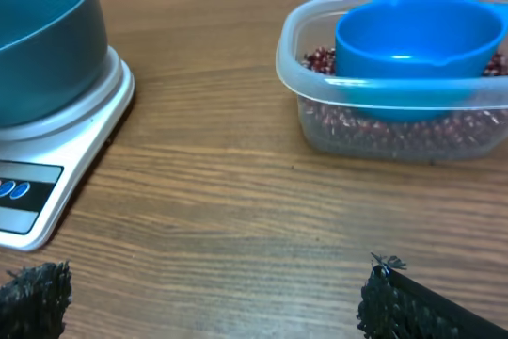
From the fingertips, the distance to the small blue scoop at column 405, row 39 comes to 21.6 cm.
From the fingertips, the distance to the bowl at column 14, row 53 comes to 19.3 cm.
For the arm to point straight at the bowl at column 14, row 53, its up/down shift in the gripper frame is 5.8 cm up.
